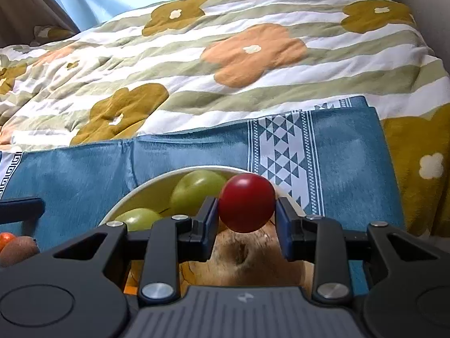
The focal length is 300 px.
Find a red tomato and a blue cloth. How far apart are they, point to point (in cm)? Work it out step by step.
Red tomato: pixel (248, 203), depth ≈ 13.2 cm
Blue cloth: pixel (80, 168), depth ≈ 34.9 cm
Offset across the image ≈ 21.7 cm
Depth offset = 34.9 - 13.2 = 21.7 cm
Total distance = √(offset across the image² + depth offset²) = √(21.7² + 21.7²) = 30.7 cm
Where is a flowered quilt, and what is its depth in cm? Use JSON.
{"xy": [240, 55], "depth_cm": 77.8}
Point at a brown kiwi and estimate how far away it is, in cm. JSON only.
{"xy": [18, 250], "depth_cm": 23.7}
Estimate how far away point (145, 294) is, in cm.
5.6
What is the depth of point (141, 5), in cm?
145.2
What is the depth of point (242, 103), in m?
0.675
